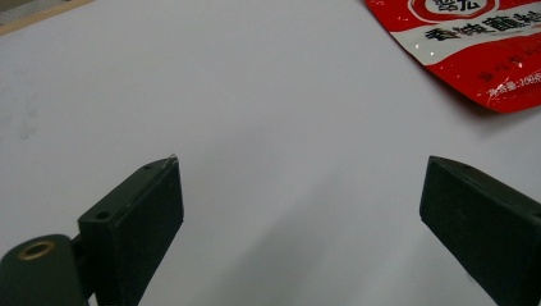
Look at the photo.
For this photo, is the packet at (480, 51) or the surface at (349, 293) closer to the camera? The surface at (349, 293).
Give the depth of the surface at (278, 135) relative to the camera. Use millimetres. Maybe 192 mm.
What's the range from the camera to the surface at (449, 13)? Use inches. The surface at (449, 13) sits about 10.3 in away.
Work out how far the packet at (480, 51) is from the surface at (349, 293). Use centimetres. Looks like 20.1 cm.
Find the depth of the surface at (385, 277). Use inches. Roughly 5.2 in.
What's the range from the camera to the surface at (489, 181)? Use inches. 3.0 in, roughly.
